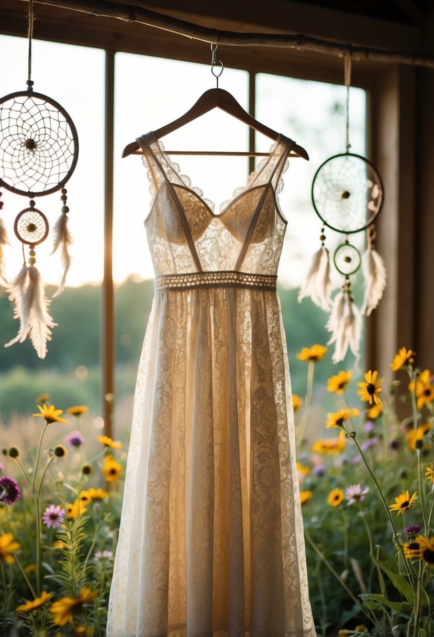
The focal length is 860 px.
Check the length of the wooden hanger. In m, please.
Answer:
About 0.39 metres, I think.
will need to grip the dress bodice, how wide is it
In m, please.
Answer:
I'd say 0.33 metres.
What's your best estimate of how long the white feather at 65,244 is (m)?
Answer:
Approximately 0.18 metres.
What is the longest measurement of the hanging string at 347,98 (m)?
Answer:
Approximately 0.25 metres.
